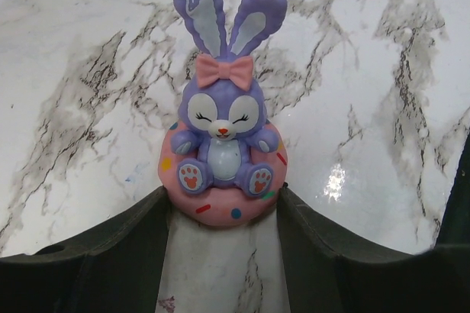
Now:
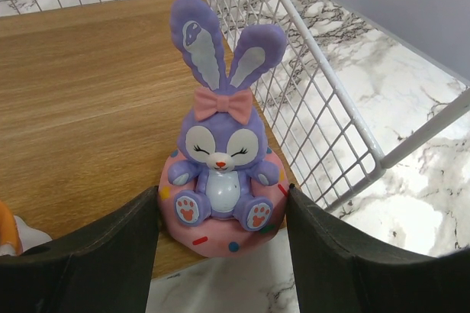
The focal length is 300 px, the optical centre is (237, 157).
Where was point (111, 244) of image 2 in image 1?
on the gripper
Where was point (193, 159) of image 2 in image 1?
moved
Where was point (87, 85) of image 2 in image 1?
out of view
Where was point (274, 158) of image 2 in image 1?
moved
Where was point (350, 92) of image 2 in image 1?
out of view
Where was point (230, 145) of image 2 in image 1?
moved
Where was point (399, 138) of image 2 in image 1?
out of view
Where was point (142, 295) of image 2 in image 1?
on the gripper
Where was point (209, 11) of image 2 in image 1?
moved
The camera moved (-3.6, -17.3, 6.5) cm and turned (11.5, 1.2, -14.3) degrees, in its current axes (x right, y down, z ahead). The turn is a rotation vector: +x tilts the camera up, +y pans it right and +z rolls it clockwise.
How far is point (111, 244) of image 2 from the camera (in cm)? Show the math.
Match in image 1: it moves with the camera, so can't triangulate
Depth by eye ≈ 8.8 cm
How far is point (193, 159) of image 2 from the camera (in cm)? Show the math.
Match in image 1: it moved, so can't triangulate
Depth by eye ≈ 12.2 cm
